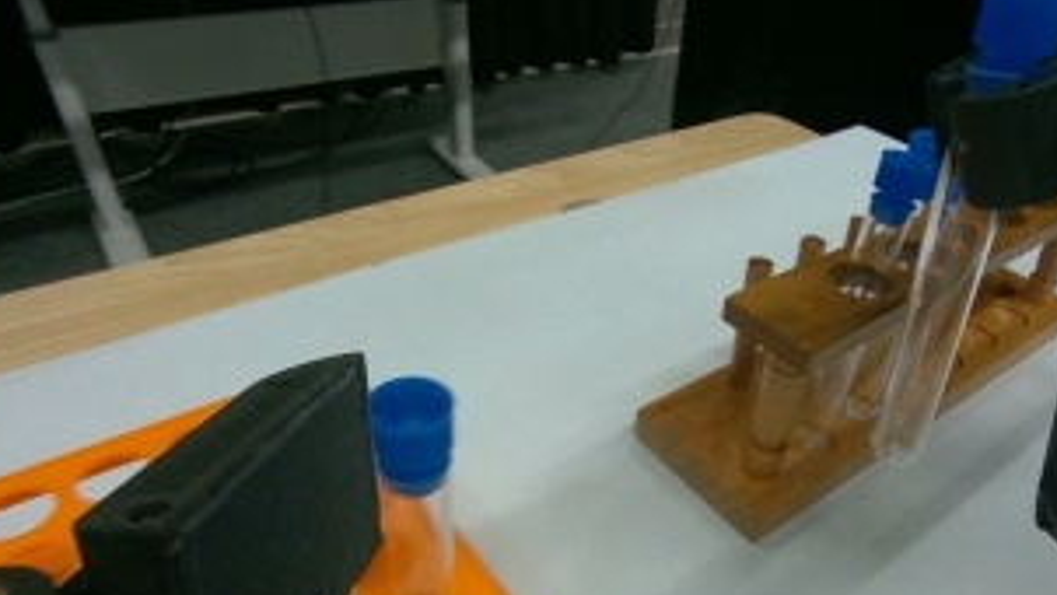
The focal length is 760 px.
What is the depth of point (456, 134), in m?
1.797
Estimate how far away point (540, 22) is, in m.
2.312
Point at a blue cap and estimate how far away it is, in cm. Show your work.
Location: (407, 400)
Endpoints: (413, 379), (413, 495)
Span in the image = 495 - 379 = 116 px
Actual span ≈ 2.2 cm
Depth = focal length × actual span / span in the image = 760 × 2.2 / 116 = 14.4 cm
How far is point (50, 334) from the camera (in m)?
0.352
